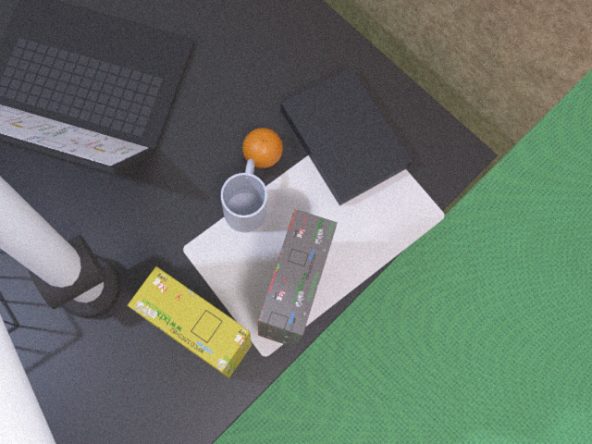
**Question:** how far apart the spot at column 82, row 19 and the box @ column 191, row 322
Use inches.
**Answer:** 24.8 inches

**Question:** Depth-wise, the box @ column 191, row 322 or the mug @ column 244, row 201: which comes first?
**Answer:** The box

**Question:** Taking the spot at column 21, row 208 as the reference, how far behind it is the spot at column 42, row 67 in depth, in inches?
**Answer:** 17.6 inches

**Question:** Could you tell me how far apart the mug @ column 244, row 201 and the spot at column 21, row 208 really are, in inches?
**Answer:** 18.2 inches

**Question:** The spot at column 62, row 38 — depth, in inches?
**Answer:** 46.7 inches

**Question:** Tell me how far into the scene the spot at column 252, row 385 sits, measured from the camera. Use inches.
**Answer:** 42.1 inches

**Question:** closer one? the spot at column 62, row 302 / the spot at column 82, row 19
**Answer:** The spot at column 62, row 302

